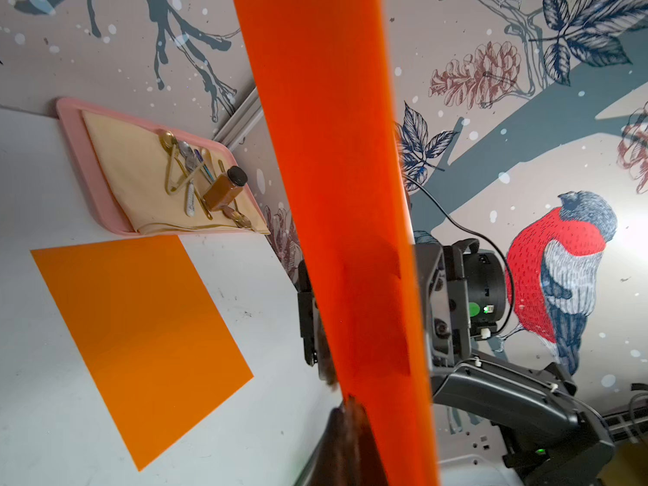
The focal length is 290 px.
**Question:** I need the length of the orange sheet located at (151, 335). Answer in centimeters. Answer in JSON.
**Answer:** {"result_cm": 29.2}

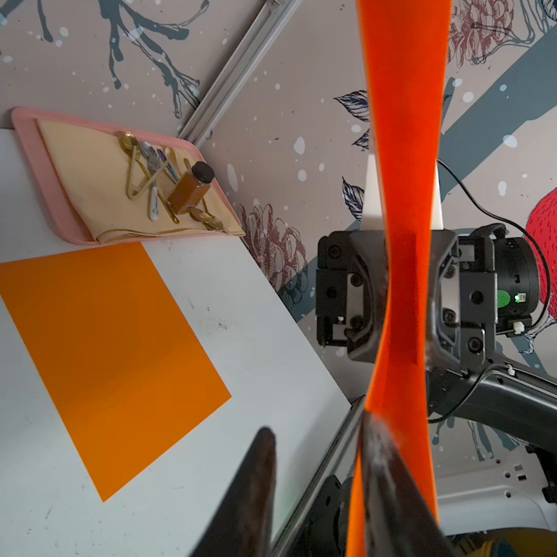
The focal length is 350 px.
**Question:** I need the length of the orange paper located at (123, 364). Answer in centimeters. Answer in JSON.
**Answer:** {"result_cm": 29.1}

